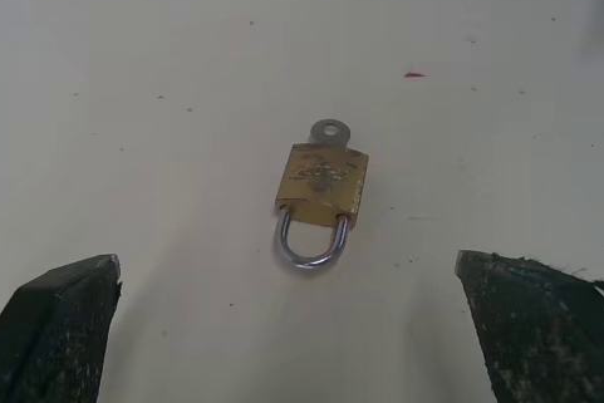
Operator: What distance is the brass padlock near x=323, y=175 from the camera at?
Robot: ~14.6cm
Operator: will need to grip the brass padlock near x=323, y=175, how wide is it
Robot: ~2.3cm
